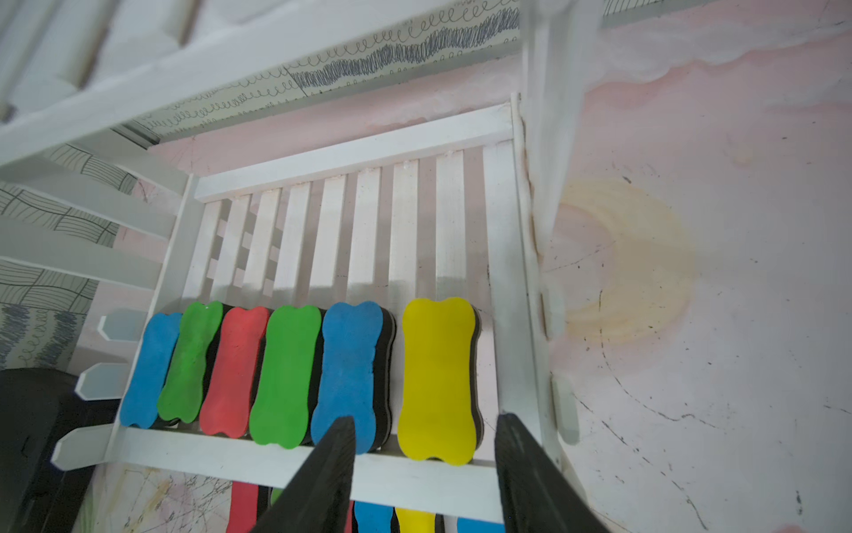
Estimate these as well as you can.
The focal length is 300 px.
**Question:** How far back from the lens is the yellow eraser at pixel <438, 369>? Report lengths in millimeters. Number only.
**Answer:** 145

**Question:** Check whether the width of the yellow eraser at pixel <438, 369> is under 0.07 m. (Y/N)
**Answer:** Y.

